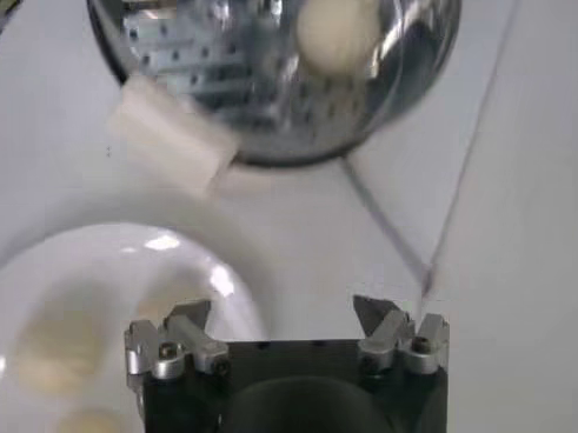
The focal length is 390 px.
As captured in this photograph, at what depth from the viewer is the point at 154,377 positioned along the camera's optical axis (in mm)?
144

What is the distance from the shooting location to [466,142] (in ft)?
1.941

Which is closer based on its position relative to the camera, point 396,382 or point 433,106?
point 396,382

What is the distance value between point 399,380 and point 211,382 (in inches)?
2.85

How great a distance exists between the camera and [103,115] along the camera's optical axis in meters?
0.438

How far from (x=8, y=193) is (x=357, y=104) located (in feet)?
1.210

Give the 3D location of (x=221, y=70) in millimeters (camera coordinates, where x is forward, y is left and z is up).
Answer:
(332, 58, 125)

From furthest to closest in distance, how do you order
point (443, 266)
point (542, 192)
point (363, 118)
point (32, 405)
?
point (542, 192), point (443, 266), point (32, 405), point (363, 118)

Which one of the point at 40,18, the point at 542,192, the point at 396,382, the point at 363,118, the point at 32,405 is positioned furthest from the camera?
the point at 542,192

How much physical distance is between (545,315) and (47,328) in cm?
65.6

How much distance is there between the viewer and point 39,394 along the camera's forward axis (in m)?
0.377

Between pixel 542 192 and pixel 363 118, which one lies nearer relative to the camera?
pixel 363 118

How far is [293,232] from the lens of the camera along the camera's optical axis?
0.489m

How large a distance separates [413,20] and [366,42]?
0.052 meters

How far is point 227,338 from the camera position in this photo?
0.437 metres

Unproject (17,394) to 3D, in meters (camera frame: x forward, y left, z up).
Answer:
(0.370, 0.272, -0.178)

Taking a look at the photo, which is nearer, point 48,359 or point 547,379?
point 48,359

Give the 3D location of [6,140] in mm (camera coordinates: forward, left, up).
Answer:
(404, 305, 82)

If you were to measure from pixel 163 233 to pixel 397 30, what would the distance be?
30.7 cm

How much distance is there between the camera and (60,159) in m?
0.418

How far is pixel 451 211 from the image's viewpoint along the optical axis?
0.564 meters

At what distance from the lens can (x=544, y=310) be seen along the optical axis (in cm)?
58.6

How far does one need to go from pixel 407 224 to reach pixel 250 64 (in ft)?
1.035
